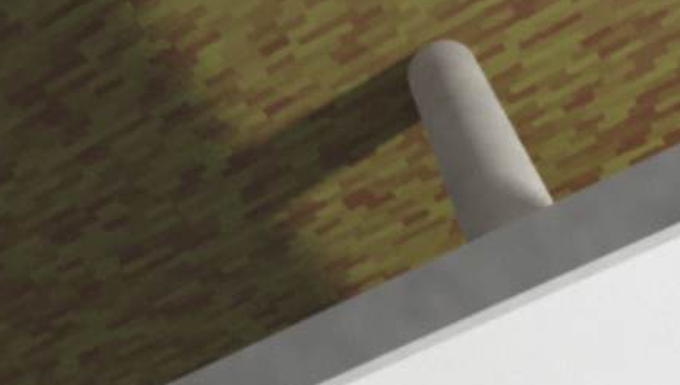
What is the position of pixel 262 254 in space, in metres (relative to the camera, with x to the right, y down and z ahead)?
(-0.115, 0.092, 1.290)

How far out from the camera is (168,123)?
3.820ft

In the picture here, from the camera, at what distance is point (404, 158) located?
1223 mm

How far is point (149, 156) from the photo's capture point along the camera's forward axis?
1.189 meters

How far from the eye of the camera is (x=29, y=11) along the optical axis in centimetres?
106.6

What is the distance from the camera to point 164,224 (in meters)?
1.249

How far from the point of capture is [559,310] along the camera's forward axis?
209 millimetres

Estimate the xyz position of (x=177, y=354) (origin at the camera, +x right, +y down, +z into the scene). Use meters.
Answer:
(-0.258, 0.256, 1.379)

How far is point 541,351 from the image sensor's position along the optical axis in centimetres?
21.5

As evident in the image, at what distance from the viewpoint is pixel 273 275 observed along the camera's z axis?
1312mm

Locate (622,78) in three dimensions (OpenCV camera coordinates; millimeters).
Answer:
(370, -151, 1186)

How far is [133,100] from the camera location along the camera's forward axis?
1142 mm
